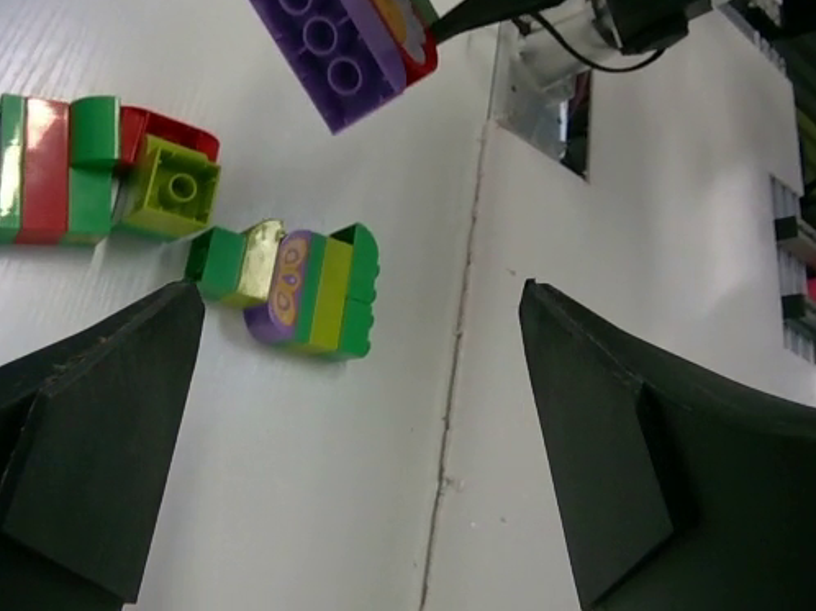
If the arm carries something sideways from the green brick at <213, 259> to the red lego at <46, 153>, which direction does it move across the picture, right or left?
1) left 2) right
=> 1) left
With the camera looking straight north, which compass direction, east or west, leads from the red lego at <46, 153> toward the green brick at <213, 259>?
1) west 2) east
=> 2) east
If you pan a magnifier upward starting at the photo's bottom edge, which of the green lego at <97, 112> or the green brick at <213, 259> does it pass over first?
1) the green brick 2) the green lego
=> 1) the green brick
Is the green lego at <97, 112> most distant from the left or right edge of the photo?
1) right 2) left
=> 1) right
